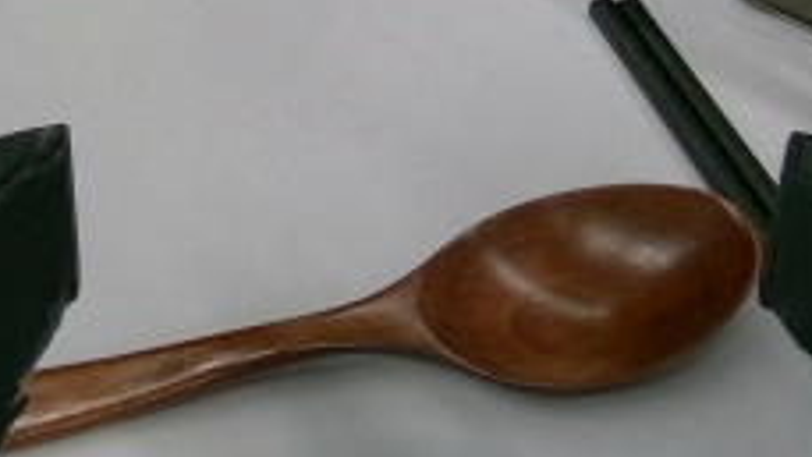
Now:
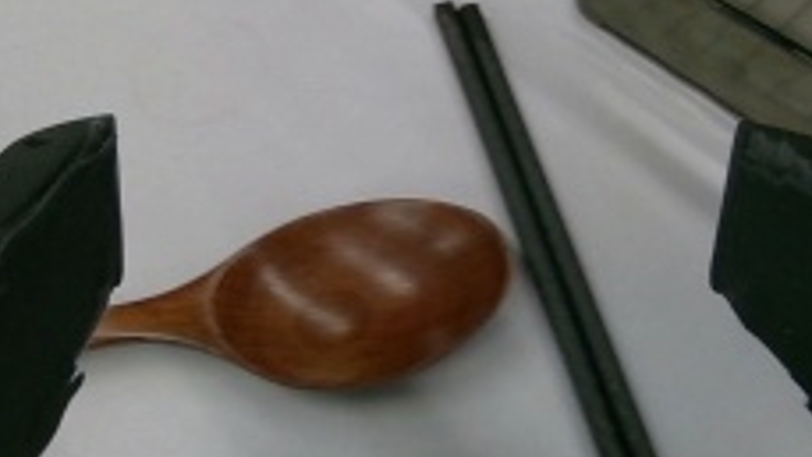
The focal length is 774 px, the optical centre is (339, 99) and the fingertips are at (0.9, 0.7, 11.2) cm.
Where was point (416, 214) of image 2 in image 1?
[635, 198]
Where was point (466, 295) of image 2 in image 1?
[707, 284]
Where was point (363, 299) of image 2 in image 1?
[589, 294]
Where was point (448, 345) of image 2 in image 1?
[688, 341]
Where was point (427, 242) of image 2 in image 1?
[657, 227]
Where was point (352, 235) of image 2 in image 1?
[566, 226]
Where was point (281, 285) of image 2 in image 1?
[495, 284]
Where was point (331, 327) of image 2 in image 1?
[554, 327]
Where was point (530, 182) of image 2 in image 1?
[739, 164]
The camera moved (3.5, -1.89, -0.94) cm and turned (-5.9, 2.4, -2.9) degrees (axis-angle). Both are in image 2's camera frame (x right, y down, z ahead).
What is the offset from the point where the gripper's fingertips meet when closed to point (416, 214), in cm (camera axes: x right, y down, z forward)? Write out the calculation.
Same point in image 1: (635, 198)
Lens distortion: small
Without the rotation = (635, 198) rotated by (5.9, -2.4, 2.9) degrees = (593, 131)
Parallax in x = 593 - 416 = 177 px
Pixels from centre = 593 - 339 = 254 px
Depth = (focal length * move right - pixels from centre * move ahead) / parallax = (774 * 3.5 - 254 * (-0.94)) / 177 = (2709 - (-238.76)) / 177 = 2947.76 / 177 = 16.7 cm
Right of the camera = (x - centre x) * depth / focal length = (416 - 339) * 16.7 / 774 = 1.7 cm
Down from the camera = (y - centre y) * depth / focal length = (214 - 99) * 16.7 / 774 = 2.5 cm
From the fingertips = (right, down, depth) - fingertips = (1.7, 2.5, 16.7) - (0.9, 0.7, 11.2) = (0.8, 1.8, 5.5) cm
Between the fingers? no
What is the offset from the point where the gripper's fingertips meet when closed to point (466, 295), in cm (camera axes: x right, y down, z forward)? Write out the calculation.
Same point in image 1: (707, 284)
Lens distortion: small
Without the rotation = (707, 284) rotated by (5.9, -2.4, 2.9) degrees = (654, 216)
Parallax in x = 654 - 466 = 188 px
Pixels from centre = 654 - 339 = 315 px
Depth = (focal length * move right - pixels from centre * move ahead) / parallax = (774 * 3.5 - 315 * (-0.94)) / 188 = (2709 - (-296.1)) / 188 = 3005.1 / 188 = 16.0 cm
Right of the camera = (x - centre x) * depth / focal length = (466 - 339) * 16.0 / 774 = 2.6 cm
Down from the camera = (y - centre y) * depth / focal length = (295 - 99) * 16.0 / 774 = 4.1 cm
From the fingertips = (right, down, depth) - fingertips = (2.6, 4.1, 16.0) - (0.9, 0.7, 11.2) = (1.7, 3.4, 4.8) cm
Between the fingers? no
